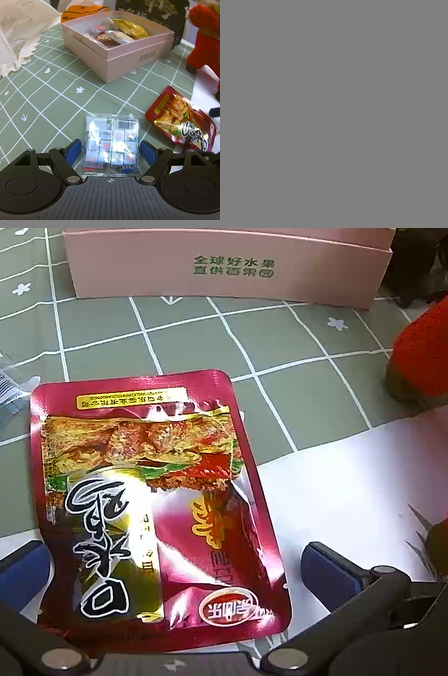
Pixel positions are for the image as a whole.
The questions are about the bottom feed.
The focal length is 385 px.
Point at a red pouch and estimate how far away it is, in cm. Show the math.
Position in the image: (151, 499)
Edges: (37, 523), (267, 504)
Size in pixels = sqrt((267 - 37)**2 + (523 - 504)**2) = 231 px
True size ~ 9.3 cm
Depth = focal length * true size / size in pixels = 385 * 9.3 / 231 = 15.5 cm
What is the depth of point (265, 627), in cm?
13.2
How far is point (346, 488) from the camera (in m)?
0.164
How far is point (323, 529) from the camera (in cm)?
15.5
